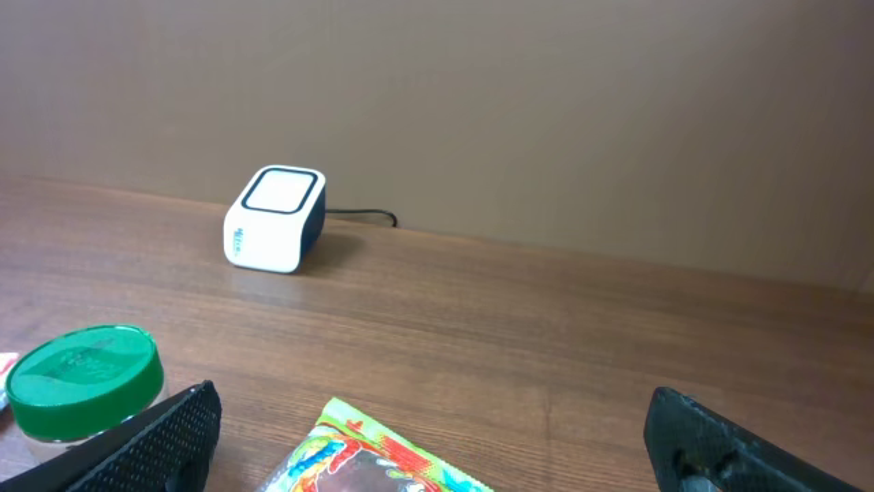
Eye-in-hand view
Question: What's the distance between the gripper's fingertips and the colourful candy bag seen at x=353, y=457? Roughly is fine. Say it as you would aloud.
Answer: Eighteen centimetres.

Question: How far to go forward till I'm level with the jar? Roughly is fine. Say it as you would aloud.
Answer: Ten centimetres.

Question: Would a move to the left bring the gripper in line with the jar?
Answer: Yes.

